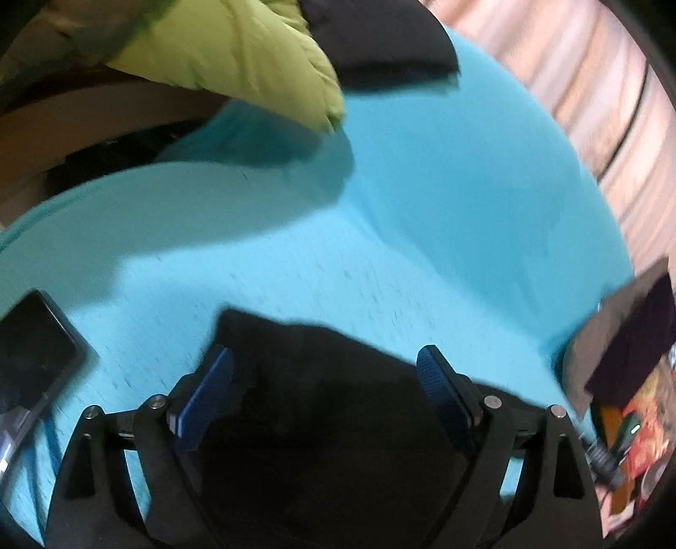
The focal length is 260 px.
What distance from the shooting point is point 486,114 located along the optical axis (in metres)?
0.375

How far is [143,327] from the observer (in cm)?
15.7

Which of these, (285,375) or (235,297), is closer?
(285,375)

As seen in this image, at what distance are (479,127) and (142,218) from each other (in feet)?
1.912

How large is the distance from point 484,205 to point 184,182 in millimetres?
546

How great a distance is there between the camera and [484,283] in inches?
20.28

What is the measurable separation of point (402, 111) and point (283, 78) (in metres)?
0.264

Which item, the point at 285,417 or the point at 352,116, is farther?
the point at 352,116

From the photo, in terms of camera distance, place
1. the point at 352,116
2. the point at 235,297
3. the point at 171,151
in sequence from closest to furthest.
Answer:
1. the point at 235,297
2. the point at 171,151
3. the point at 352,116

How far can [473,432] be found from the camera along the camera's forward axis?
6.1 cm

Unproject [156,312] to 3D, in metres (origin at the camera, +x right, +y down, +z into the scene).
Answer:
(-0.134, 0.029, 0.172)

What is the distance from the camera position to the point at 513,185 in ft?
1.379

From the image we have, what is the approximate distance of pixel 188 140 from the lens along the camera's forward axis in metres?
0.392

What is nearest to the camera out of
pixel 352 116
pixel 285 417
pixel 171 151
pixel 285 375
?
pixel 285 417

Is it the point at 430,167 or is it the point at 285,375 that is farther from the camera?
the point at 430,167

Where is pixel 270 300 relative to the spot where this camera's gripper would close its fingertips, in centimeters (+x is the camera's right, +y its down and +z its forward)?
(-5.4, -1.1, 11.5)

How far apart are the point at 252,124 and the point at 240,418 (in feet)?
1.630

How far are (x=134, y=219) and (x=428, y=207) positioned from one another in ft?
1.597

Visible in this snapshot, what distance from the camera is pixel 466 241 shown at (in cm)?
48.5

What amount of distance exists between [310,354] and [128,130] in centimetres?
36.2

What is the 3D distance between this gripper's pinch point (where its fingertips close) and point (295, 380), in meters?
0.083

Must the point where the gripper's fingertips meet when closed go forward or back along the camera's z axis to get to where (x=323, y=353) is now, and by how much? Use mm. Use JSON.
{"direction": "forward", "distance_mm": 95}

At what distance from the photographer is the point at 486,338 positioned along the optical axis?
0.443 meters

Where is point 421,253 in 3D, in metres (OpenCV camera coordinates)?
(0.197, -0.048, 0.509)

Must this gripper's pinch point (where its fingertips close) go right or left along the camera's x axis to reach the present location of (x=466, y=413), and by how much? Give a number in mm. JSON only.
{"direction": "right", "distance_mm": 47}

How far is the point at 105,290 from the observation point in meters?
0.154

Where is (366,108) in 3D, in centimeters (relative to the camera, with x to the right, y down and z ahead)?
(7.6, -31.8, 41.3)
